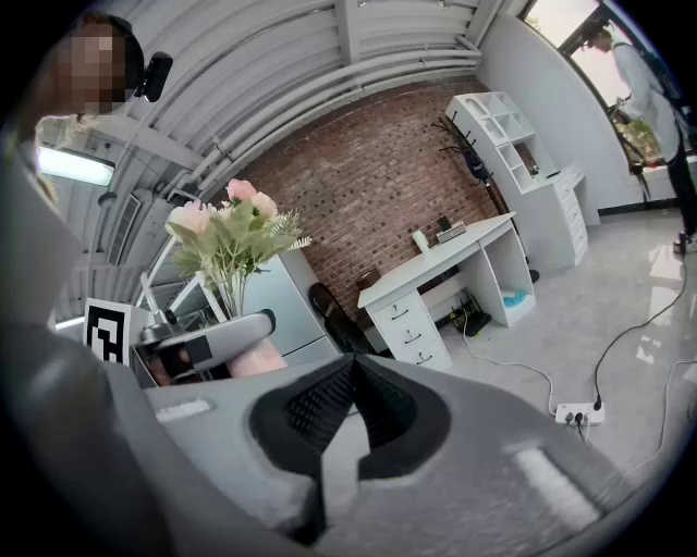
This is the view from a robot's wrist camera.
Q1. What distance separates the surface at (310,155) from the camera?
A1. 1.46 m

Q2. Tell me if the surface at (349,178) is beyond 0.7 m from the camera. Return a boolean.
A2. true

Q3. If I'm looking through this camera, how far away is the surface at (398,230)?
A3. 1.47 m

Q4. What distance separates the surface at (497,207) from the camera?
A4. 1.15 m

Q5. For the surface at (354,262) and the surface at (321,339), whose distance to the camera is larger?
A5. the surface at (354,262)

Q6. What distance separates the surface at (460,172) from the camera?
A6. 1.35 m

